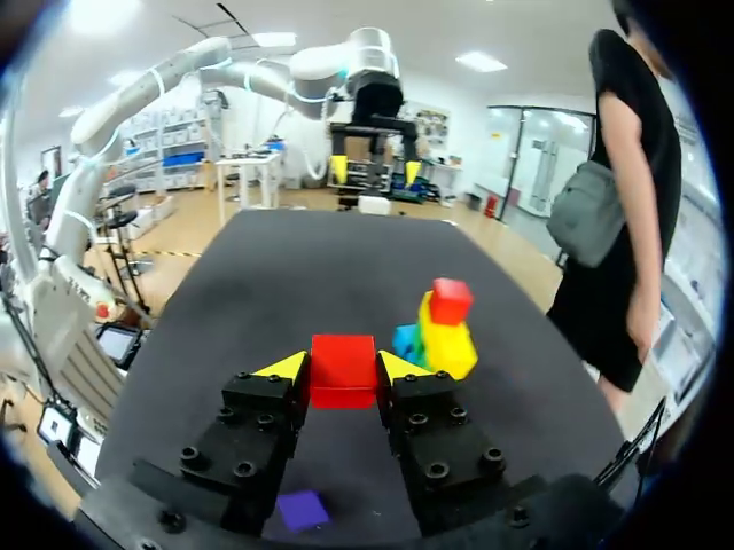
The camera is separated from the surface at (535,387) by 22.9cm.
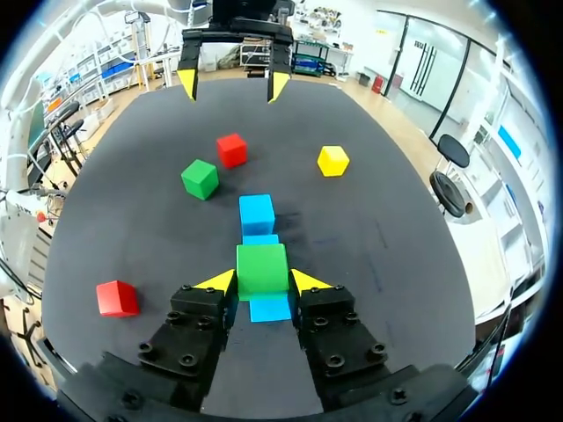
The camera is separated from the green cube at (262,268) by 9.9cm.
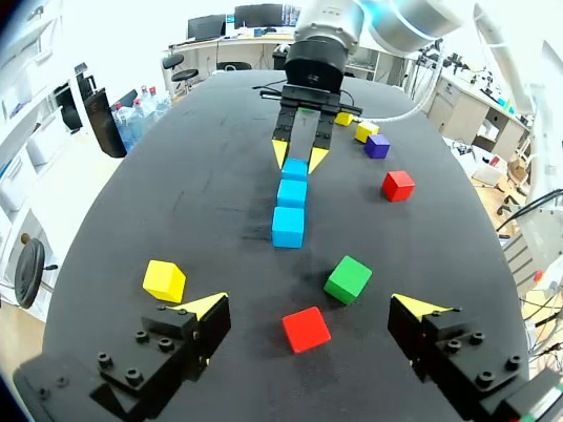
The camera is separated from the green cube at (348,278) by 17.7cm.
